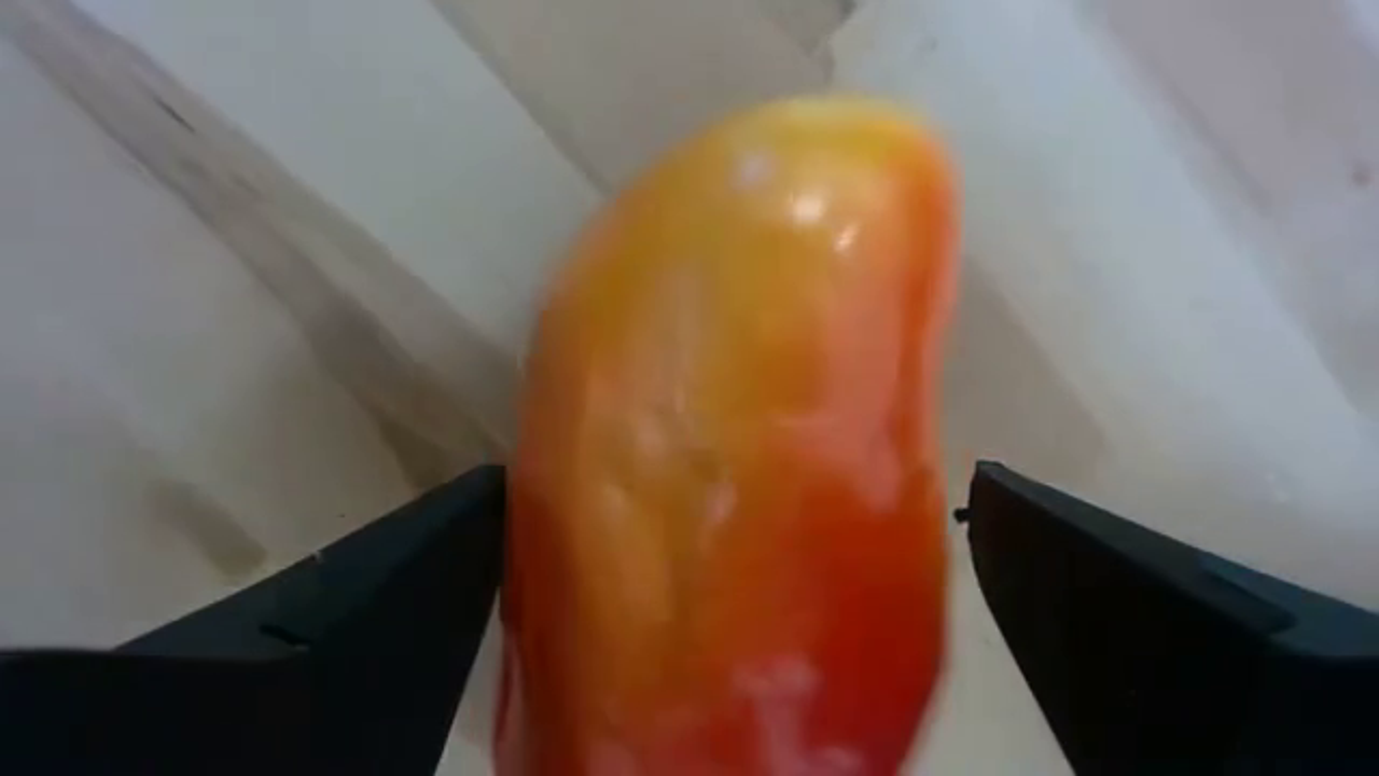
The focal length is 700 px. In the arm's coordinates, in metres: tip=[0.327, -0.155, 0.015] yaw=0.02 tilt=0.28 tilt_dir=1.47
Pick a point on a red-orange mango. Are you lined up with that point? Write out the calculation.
Red-orange mango: at (733, 432)
Going straight down, the gripper lands at: (755, 509)
Offset right in the picture: about -0.005 m
Offset up in the picture: about 0.015 m
Picture right, in the arm's axes = (cos(yaw), sin(yaw)) = (cos(0.02), sin(0.02)) = (1.000, 0.020)
Picture up, in the arm's axes = (-sin(yaw), cos(yaw)) = (-0.020, 1.000)
Move = offset right * picture right + offset up * picture up = -0.005 * (1.000, 0.020) + 0.015 * (-0.020, 1.000) = (-0.005, 0.015) m
Goal = tip + move = (0.327, -0.155) + (-0.005, 0.015) = (0.322, -0.140) m
Distance to move = sqrt((-0.005)^2 + 0.015^2) = 0.016 m
Lined up (within 0.02 m)? 0.016 < 0.02, so yes
